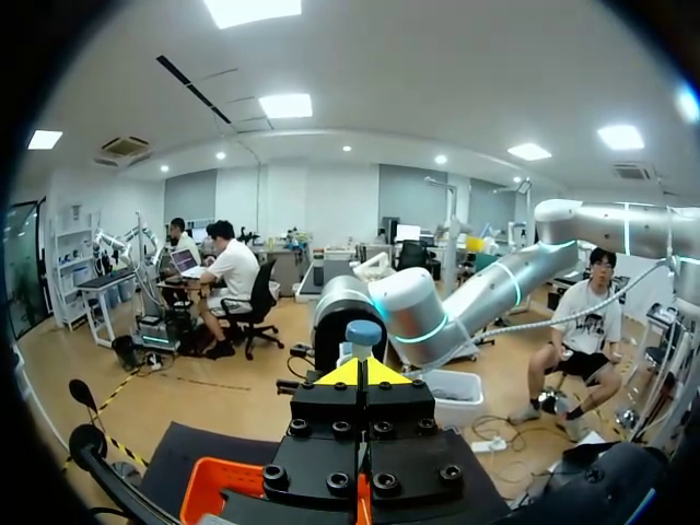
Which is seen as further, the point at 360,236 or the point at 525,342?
the point at 360,236

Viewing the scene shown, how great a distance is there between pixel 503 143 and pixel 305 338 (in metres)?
3.94

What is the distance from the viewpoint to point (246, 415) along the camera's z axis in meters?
1.20

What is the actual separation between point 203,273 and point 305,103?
6.805 ft

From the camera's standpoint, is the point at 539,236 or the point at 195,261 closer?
the point at 539,236

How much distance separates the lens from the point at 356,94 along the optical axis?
1.98 meters

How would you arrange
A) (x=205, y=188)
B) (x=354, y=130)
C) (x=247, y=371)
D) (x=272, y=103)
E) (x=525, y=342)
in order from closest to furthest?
(x=247, y=371), (x=272, y=103), (x=525, y=342), (x=354, y=130), (x=205, y=188)

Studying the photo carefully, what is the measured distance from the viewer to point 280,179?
4.30 meters

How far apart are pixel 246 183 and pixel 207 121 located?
2362mm

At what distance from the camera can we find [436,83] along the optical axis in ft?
5.25

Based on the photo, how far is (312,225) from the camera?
476.9 cm

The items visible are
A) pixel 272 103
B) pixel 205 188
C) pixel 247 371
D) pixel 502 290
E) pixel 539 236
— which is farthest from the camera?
pixel 205 188

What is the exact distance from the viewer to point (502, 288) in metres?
0.38

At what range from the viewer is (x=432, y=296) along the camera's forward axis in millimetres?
352

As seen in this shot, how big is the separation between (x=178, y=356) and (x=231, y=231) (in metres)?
1.36

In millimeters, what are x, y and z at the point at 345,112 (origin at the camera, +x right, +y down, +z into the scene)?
(-196, -2046, 2437)

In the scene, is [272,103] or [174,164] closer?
[272,103]

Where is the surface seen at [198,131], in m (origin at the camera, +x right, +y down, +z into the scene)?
(-2.342, -2.043, 2.272)

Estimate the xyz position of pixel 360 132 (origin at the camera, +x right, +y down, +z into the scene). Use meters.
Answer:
(-0.002, -2.074, 2.995)

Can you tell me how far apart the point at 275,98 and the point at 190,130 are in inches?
60.08

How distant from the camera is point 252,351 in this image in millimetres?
1964

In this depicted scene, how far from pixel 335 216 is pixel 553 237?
4691mm

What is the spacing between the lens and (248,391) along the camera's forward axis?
1.43 m
